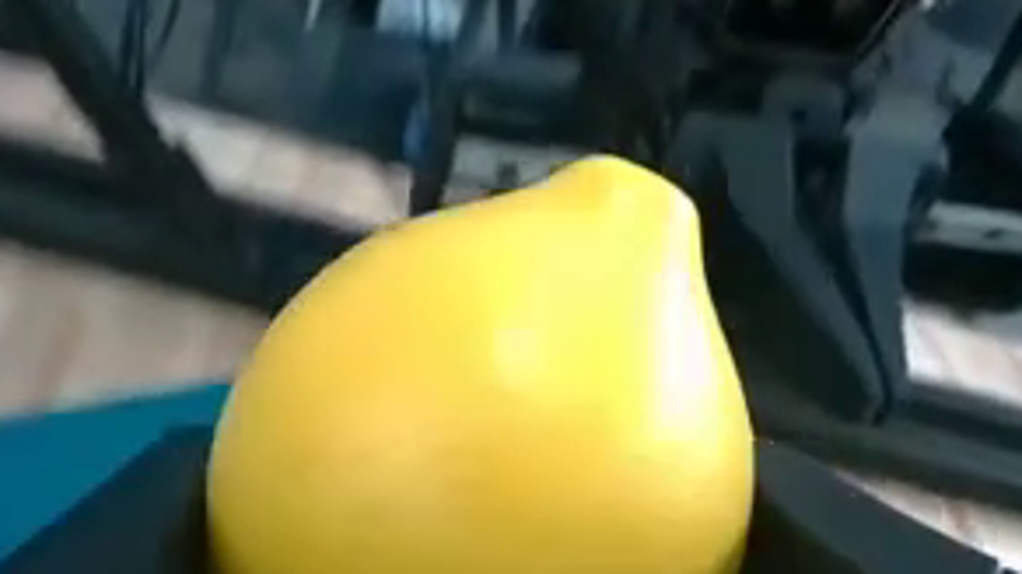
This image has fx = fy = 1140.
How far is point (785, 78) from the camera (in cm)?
30.1
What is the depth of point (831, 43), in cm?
29.4
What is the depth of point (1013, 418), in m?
0.555
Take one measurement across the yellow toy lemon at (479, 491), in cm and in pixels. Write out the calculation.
Physical span ≈ 4.3 cm
Edges: (213, 558), (746, 424)
Span in the image = √((746 − 213)² + (558 − 424)²) = 550 px
